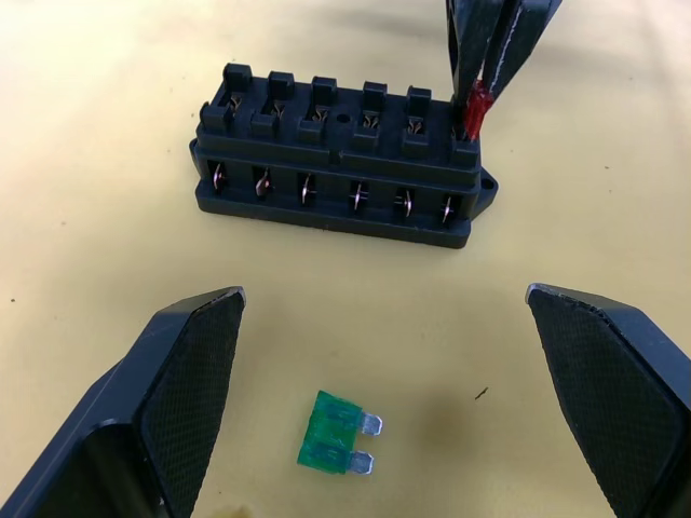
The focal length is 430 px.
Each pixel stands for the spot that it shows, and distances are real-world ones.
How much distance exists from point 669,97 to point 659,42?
47 mm

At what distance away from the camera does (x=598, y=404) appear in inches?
2.94

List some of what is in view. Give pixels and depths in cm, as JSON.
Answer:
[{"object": "green fuse", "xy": [336, 432], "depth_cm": 10.6}]

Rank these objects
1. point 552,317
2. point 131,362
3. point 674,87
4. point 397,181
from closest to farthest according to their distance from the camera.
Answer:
1. point 131,362
2. point 552,317
3. point 397,181
4. point 674,87

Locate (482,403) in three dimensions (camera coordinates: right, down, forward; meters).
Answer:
(0.037, 0.038, 0.112)

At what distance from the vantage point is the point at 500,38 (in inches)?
4.54

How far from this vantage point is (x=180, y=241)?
0.145 metres

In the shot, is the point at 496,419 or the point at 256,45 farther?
the point at 256,45

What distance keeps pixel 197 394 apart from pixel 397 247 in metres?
0.087

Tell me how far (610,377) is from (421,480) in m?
0.053

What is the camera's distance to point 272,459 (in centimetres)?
10.6

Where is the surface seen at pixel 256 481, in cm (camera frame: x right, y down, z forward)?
(-2.1, 5.4, 10.3)

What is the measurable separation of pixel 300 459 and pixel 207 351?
42mm

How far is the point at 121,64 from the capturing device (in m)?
0.197

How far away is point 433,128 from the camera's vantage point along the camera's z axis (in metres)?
0.138

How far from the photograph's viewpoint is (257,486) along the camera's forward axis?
0.337 ft

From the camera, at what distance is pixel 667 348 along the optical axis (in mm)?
66

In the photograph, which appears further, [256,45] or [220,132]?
[256,45]
